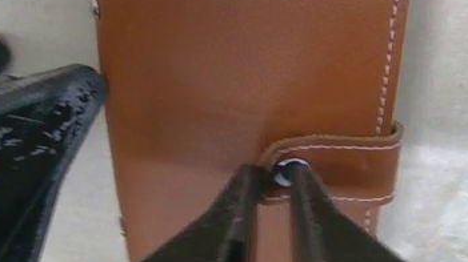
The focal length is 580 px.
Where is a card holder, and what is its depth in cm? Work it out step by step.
Position in the image: (251, 35)
Edge pixels: (107, 103), (398, 69)
Span in the image = sqrt((398 - 107)^2 + (103 - 69)^2) = 293 px
Physical span: about 7.8 cm
Depth = focal length * physical span / span in the image = 580 * 7.8 / 293 = 15.4 cm
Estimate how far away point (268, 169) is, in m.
0.153
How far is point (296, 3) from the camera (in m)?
0.136
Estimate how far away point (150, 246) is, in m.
0.090
